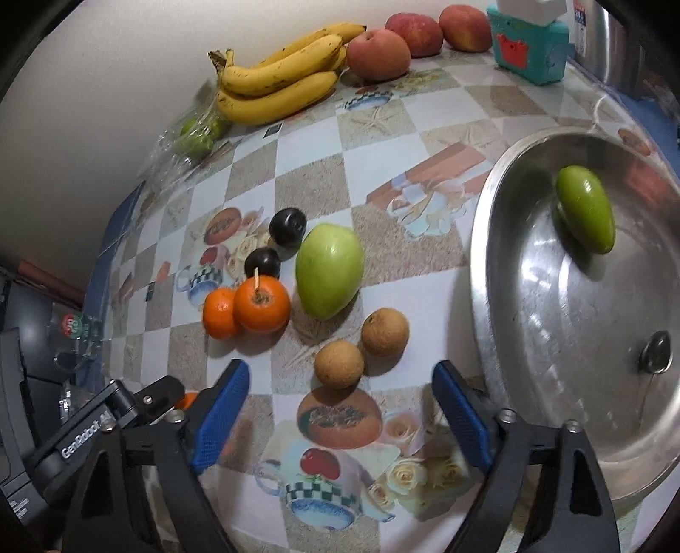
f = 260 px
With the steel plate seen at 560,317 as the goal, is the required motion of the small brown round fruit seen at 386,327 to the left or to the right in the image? Right.
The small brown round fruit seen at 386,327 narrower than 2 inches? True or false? True.
